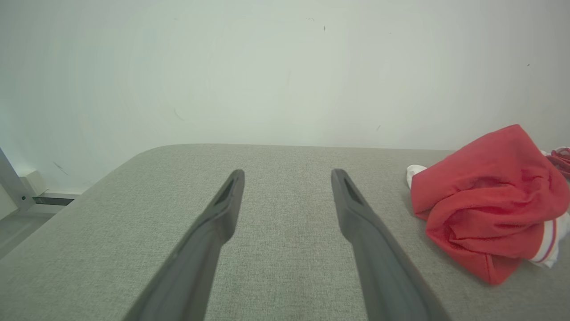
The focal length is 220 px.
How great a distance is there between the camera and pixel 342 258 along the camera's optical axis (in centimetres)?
22.4

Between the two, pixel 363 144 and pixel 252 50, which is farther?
pixel 363 144

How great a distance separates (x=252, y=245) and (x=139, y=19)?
632 mm

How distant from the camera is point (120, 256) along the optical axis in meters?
0.223

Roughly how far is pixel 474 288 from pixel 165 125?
740 millimetres

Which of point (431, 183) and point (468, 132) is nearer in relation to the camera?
point (431, 183)

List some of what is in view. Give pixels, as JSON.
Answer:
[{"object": "floor", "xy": [14, 222]}]

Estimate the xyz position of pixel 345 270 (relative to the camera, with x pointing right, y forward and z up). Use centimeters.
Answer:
(6.0, 21.3, -10.1)

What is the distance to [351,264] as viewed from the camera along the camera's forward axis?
0.218 meters

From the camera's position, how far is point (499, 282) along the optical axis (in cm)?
19.5

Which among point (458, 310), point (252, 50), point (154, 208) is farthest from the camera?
point (252, 50)

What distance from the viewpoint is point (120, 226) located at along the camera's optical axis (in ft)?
0.856

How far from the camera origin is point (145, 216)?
0.275 m

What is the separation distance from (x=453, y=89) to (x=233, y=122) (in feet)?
2.068

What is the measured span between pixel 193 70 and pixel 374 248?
64.0cm

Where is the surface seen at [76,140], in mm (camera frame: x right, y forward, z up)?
(-671, 657, 93)

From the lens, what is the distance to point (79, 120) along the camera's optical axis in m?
0.629

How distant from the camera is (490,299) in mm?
189
